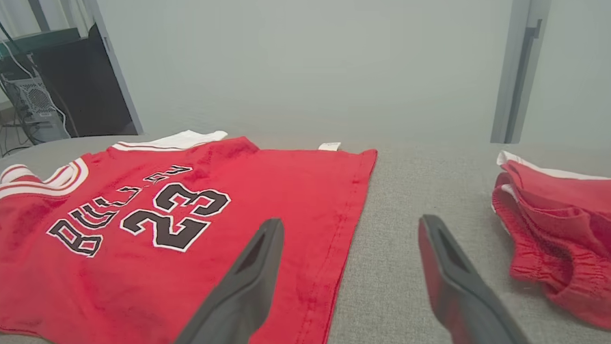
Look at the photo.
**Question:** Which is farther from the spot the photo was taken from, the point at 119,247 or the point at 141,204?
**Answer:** the point at 141,204

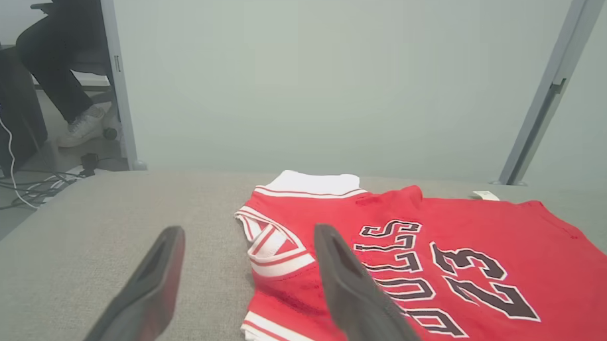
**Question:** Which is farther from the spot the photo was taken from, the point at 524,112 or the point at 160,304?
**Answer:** the point at 524,112

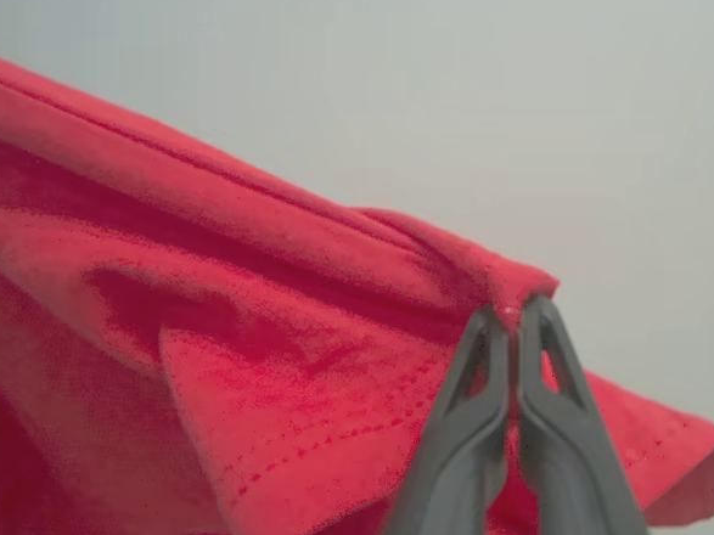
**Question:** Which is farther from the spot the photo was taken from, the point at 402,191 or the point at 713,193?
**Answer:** the point at 402,191

